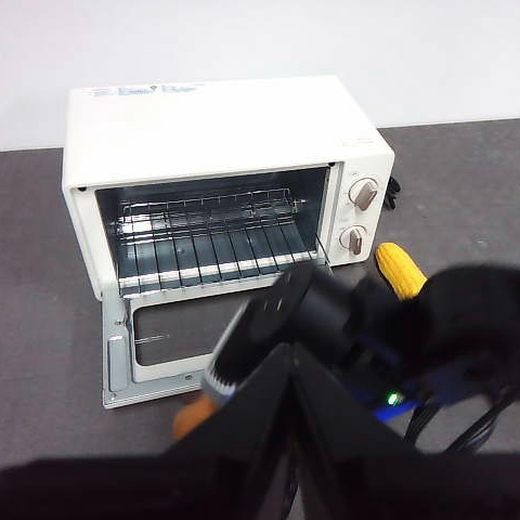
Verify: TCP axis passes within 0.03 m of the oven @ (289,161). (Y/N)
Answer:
Y.
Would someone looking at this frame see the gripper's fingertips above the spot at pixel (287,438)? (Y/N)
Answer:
Y.
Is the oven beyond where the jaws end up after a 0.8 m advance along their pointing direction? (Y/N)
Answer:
N.
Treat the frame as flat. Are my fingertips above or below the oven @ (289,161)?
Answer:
Below.
